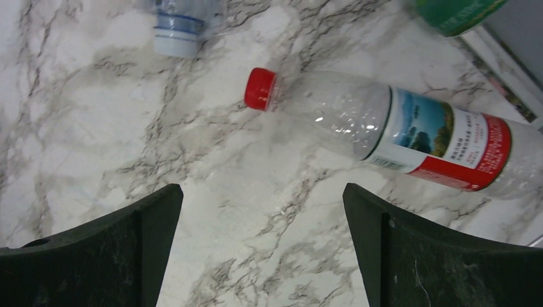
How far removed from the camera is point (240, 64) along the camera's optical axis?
245 millimetres

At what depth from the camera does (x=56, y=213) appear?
304 millimetres

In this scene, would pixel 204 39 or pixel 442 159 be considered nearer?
pixel 442 159

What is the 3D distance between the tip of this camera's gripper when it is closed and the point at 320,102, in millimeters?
85

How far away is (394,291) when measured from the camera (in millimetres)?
89

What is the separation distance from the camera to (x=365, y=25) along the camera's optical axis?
22.9 centimetres

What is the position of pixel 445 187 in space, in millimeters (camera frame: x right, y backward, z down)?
(166, -265, 31)

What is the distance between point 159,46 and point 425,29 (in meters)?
0.213

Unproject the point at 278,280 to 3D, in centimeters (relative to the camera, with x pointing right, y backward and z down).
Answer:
(0.6, -31.0, 14.0)

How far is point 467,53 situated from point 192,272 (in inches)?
13.65

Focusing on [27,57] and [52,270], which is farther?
[27,57]

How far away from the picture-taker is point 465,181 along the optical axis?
203 millimetres

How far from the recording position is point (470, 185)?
0.205 meters

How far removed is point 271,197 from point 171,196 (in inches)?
6.11

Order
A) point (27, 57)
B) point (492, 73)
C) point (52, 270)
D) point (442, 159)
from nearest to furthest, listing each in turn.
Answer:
point (52, 270) < point (442, 159) < point (492, 73) < point (27, 57)

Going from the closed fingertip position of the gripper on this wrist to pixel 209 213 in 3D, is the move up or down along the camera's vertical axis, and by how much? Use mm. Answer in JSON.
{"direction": "down", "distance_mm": 43}

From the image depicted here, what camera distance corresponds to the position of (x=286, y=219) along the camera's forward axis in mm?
287

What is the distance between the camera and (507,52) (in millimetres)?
232

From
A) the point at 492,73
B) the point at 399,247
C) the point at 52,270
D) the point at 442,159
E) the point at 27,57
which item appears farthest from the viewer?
the point at 27,57

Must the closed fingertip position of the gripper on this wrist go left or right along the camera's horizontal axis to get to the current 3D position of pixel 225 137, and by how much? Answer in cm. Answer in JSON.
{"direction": "left", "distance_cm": 4.0}

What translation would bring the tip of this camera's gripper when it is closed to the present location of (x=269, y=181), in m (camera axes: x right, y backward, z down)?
(0.003, -0.127, 0.008)

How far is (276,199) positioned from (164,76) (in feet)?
0.520

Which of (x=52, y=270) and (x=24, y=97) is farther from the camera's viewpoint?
(x=24, y=97)

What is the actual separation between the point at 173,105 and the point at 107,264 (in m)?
0.199

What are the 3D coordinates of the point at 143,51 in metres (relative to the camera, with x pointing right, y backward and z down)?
(-0.117, -0.247, -0.093)

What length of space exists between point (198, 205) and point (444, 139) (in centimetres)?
22.9

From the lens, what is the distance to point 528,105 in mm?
245
